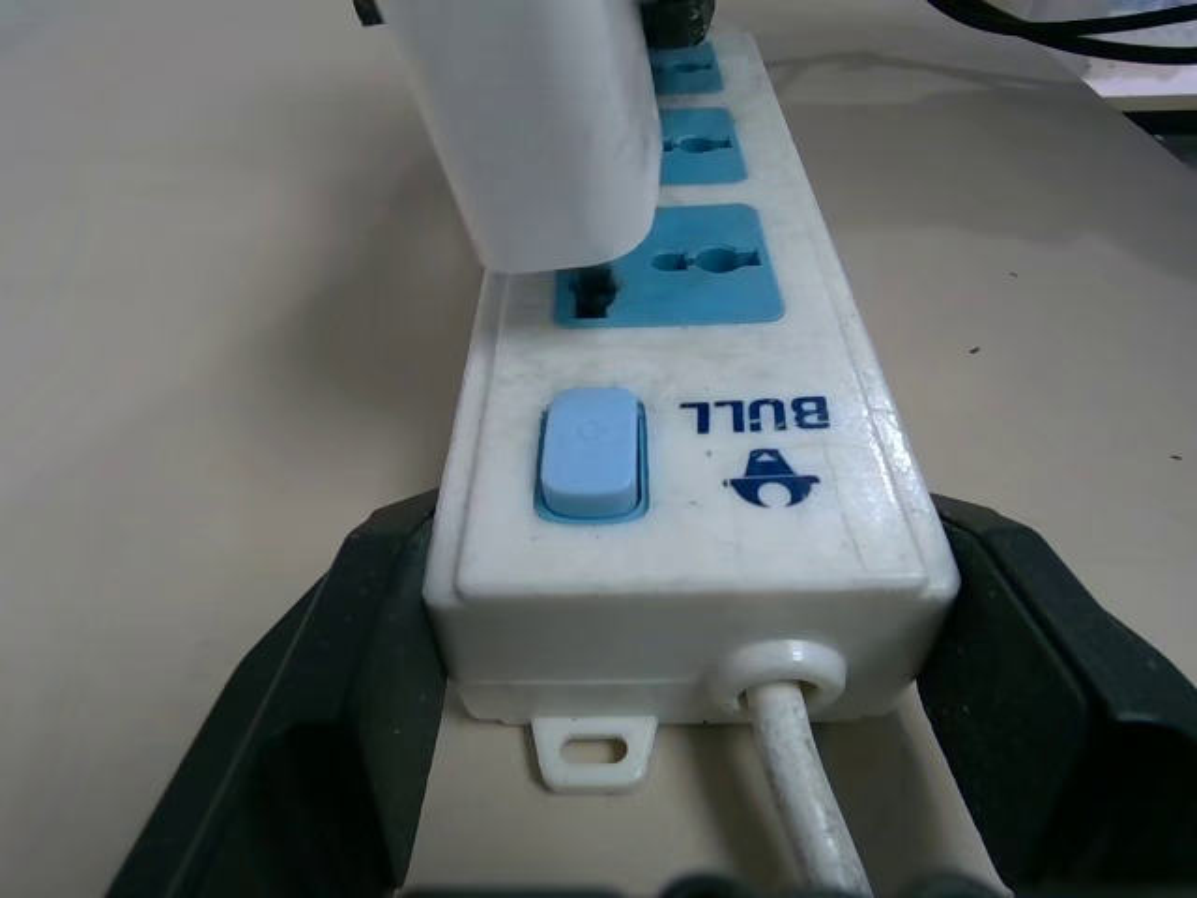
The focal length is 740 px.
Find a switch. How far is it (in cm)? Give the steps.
Pixel: (591, 421)
Edge pixels: (541, 453), (638, 453)
Apparent size = 638 − 541 = 97 px
Real size ≈ 1.1 cm
Depth = focal length × real size ÷ apparent size = 740 × 1.1 ÷ 97 = 8.4 cm
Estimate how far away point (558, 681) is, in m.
0.088
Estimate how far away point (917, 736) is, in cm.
9.7
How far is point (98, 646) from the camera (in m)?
0.106
